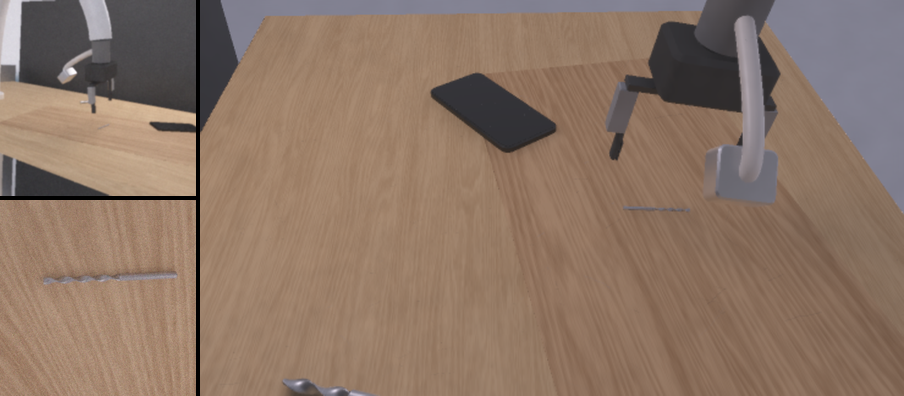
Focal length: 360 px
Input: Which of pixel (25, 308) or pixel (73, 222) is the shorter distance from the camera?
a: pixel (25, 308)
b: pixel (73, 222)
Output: b: pixel (73, 222)
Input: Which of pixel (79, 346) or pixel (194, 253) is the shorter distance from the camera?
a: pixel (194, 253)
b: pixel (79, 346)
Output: a: pixel (194, 253)
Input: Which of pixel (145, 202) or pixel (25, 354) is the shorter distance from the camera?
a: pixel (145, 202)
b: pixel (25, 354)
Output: a: pixel (145, 202)
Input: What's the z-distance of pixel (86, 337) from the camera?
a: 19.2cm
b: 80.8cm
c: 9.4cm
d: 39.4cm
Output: a: 19.2cm
